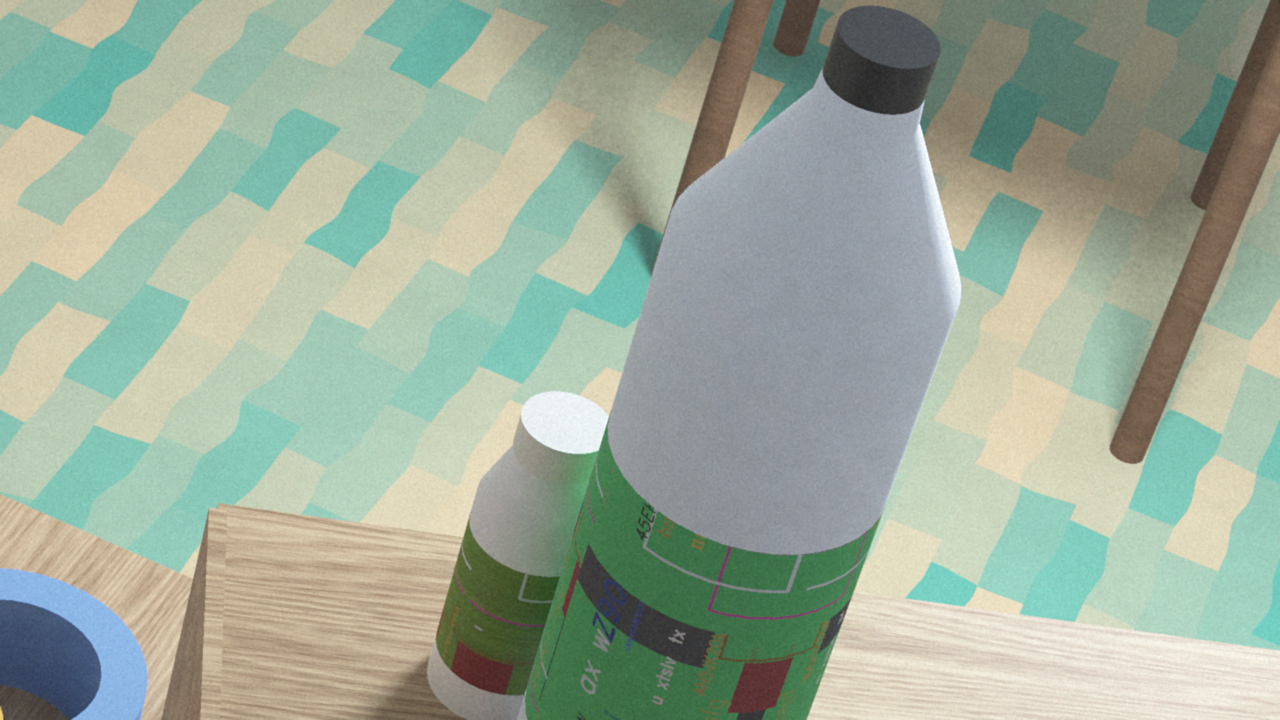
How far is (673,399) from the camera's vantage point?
1121 mm

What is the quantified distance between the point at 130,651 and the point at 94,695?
23 millimetres

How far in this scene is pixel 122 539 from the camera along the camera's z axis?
2641mm

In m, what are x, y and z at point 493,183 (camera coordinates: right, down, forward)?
(-0.116, -0.140, 3.065)

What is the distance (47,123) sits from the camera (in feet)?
9.800

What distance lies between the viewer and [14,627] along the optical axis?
62.41 inches

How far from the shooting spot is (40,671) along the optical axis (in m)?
1.597

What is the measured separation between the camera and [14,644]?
1.591m

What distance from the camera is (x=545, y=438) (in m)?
1.219

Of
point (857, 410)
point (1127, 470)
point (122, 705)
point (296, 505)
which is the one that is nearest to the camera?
point (857, 410)

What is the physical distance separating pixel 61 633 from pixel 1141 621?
4.572 ft

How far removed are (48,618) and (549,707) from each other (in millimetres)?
426

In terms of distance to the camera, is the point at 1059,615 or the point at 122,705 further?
the point at 1059,615

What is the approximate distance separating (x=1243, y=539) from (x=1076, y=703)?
160.9cm

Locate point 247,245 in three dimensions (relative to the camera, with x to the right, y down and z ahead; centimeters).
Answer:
(-29.7, -8.7, 292.8)

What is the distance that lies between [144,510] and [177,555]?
4.8 cm

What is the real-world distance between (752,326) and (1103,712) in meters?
0.326

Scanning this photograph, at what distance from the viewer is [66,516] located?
2.646 m

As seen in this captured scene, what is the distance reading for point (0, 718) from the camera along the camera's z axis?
144.0 cm

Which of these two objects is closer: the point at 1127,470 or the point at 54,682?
the point at 54,682

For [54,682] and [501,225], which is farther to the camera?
[501,225]

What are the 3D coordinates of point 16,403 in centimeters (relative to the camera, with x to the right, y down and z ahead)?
(-43.9, 3.1, 272.4)

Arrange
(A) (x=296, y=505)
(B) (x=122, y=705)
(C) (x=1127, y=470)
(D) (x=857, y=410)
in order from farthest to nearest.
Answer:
(C) (x=1127, y=470) → (A) (x=296, y=505) → (B) (x=122, y=705) → (D) (x=857, y=410)
